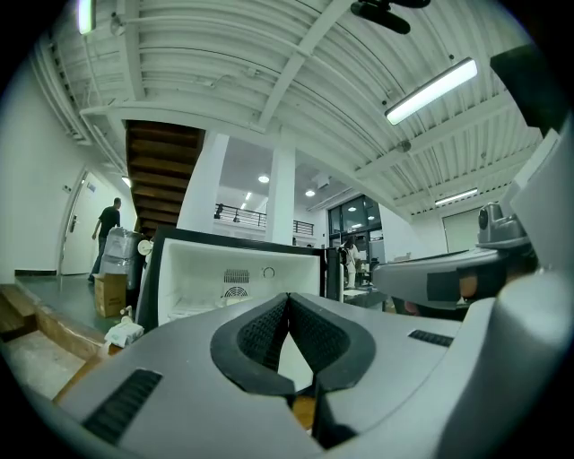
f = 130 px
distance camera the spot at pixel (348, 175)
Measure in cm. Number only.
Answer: 274.5
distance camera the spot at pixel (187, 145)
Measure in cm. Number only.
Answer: 183.6
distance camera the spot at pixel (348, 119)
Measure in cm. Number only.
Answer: 179.9
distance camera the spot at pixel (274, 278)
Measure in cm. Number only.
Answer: 60.5
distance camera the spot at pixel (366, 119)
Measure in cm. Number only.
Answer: 174.3
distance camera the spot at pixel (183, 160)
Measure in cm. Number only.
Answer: 195.9
